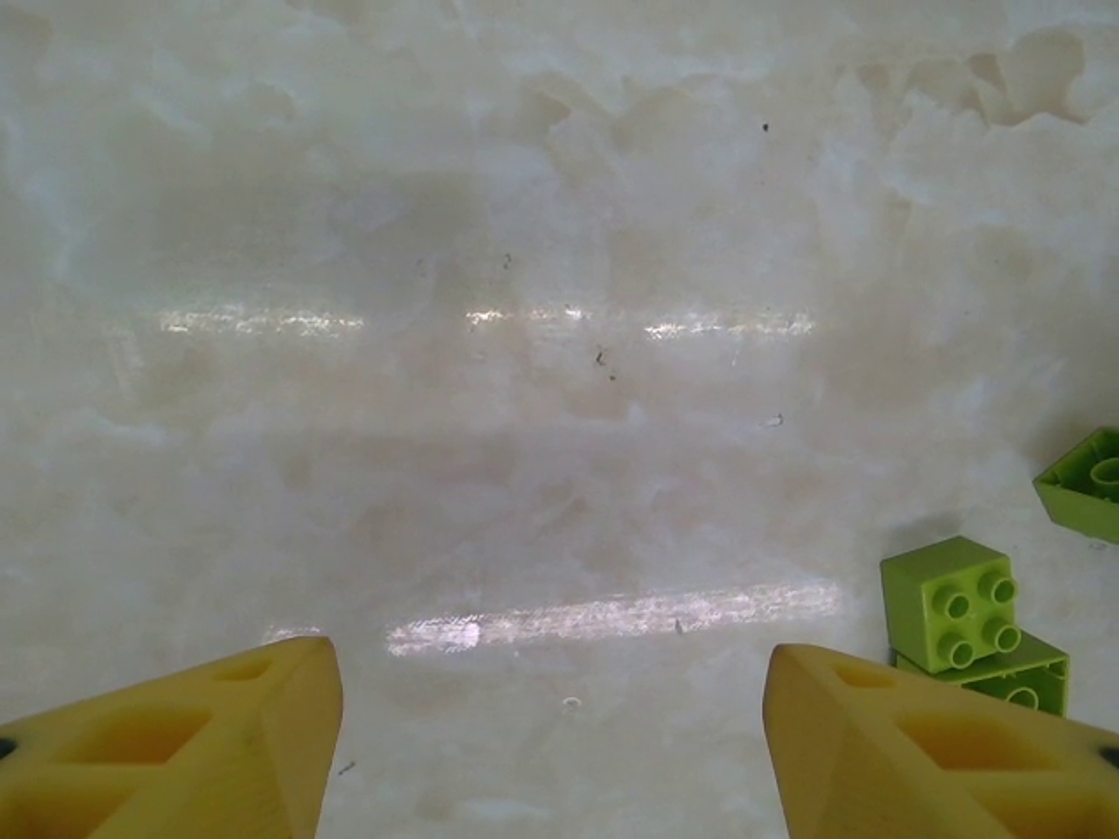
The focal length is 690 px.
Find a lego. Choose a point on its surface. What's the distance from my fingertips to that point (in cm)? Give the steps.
Where the fingertips would meet: pixel (553, 676), depth ~ 9.4 cm
Lego: pixel (950, 593), depth ~ 20.4 cm
Ahead = object depth - fingertip depth = 20.4 - 9.4 = 11.0 cm
Right of the fingertips ~ 12.0 cm
Down from the fingertips ~ 1.6 cm
Total distance = sqrt(ahead**2 + right**2 + down**2) = sqrt(11.0**2 + 12.0**2 + 1.6**2) = 16.4 cm
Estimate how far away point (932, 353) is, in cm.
21.4
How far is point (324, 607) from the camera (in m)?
0.19
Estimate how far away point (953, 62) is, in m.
0.20
